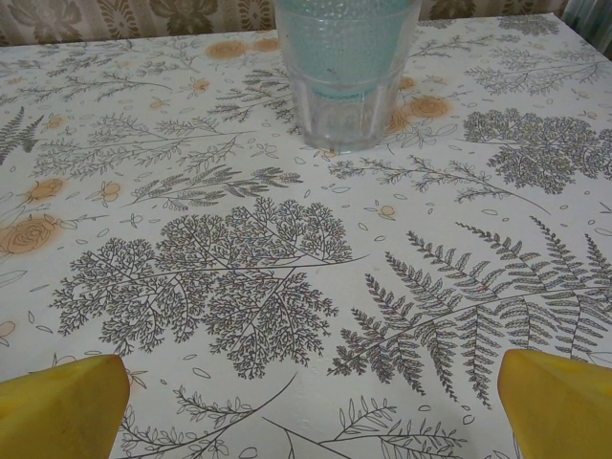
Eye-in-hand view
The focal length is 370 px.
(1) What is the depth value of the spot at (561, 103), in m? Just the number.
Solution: 0.28
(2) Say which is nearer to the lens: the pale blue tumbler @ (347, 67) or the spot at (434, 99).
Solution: pale blue tumbler @ (347, 67)
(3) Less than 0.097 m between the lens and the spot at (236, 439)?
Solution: no
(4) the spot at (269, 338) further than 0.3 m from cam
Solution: no
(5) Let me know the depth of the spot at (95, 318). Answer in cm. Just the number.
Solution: 18
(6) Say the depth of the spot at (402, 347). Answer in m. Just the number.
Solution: 0.17
